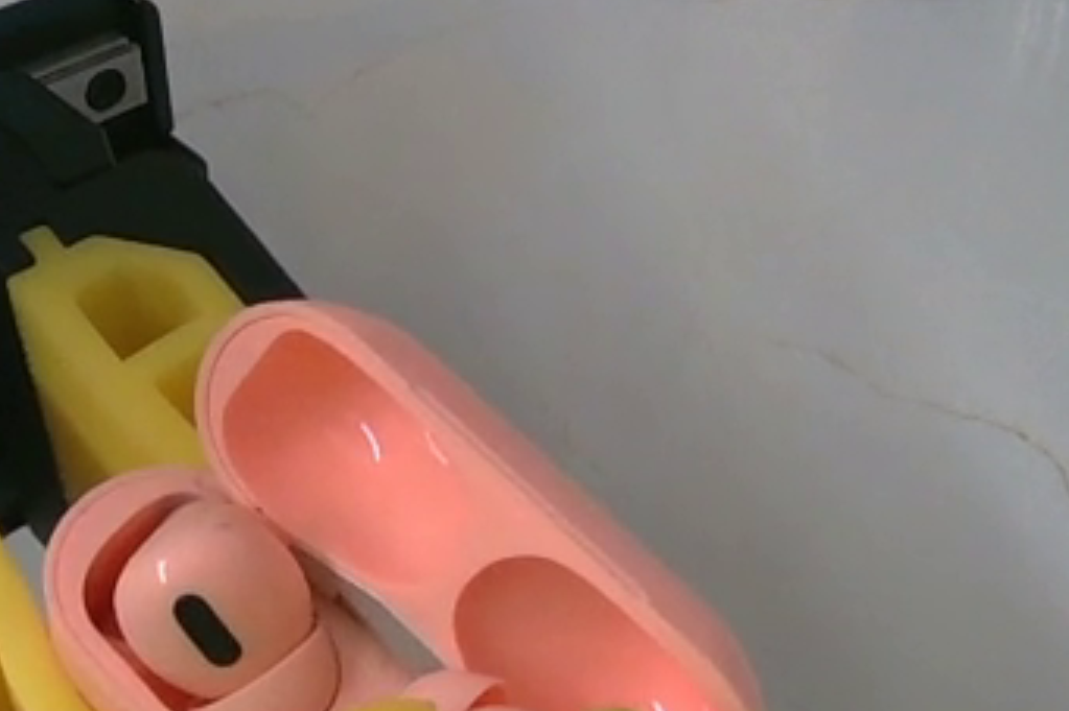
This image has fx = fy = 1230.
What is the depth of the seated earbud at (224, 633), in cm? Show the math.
Physical size: about 1.3 cm
Endpoints: (170, 681), (300, 568)
Size in pixels = sqrt((300 - 170)^2 + (681 - 568)^2) = 172 px
Depth = focal length * physical size / size in pixels = 1230 * 1.3 / 172 = 9.3 cm
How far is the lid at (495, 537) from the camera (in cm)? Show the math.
Physical size: about 1.8 cm
Endpoints: (414, 633), (557, 467)
Size in pixels = sqrt((557 - 414)^2 + (633 - 467)^2) = 219 px
Depth = focal length * physical size / size in pixels = 1230 * 1.8 / 219 = 10.1 cm
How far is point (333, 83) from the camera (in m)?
0.433
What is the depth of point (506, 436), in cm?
10.3
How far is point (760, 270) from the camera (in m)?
0.349
